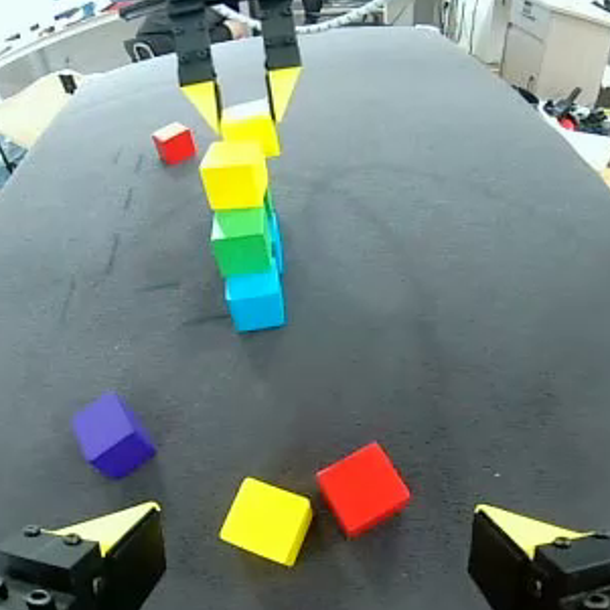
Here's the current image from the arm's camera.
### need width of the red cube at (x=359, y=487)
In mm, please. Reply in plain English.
The red cube at (x=359, y=487): about 34 millimeters.

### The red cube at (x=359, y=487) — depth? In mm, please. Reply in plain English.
Looks like 178 millimeters.

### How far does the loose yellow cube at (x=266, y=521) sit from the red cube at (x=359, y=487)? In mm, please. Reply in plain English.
About 43 millimeters apart.

